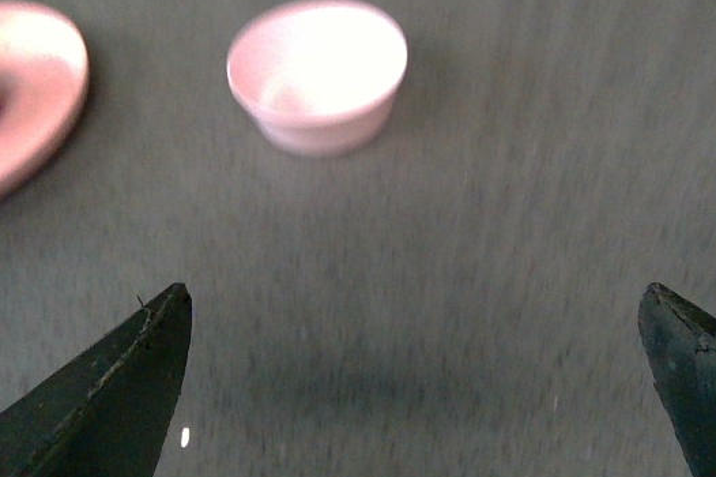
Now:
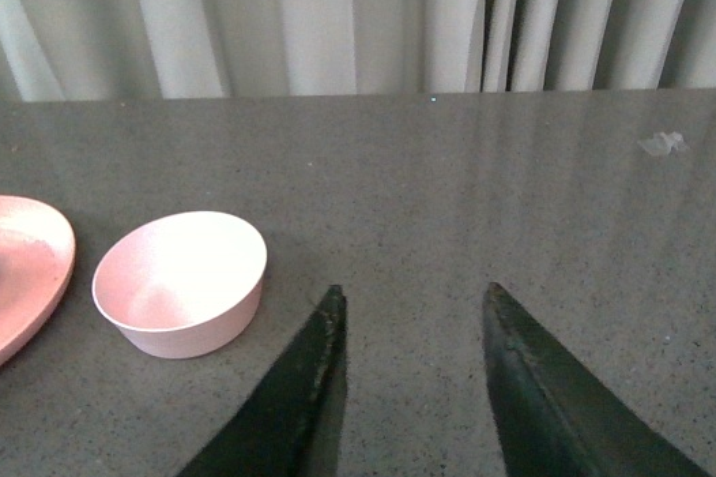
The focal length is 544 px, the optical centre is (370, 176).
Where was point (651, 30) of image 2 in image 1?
out of view
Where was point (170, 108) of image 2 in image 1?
out of view
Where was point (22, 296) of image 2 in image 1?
[40, 108]
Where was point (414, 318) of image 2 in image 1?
[449, 131]
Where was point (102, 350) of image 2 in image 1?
[125, 161]
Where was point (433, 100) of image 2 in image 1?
out of view
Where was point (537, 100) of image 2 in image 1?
out of view
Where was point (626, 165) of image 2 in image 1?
out of view
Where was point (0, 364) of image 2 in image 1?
[25, 172]
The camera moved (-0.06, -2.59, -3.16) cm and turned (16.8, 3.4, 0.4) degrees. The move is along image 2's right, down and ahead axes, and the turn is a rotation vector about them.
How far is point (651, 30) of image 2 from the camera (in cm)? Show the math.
Match in image 1: out of view, so can't triangulate
Estimated depth ≈ 67.0 cm
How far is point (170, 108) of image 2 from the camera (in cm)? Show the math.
Match in image 1: out of view, so can't triangulate
Estimated depth ≈ 69.8 cm
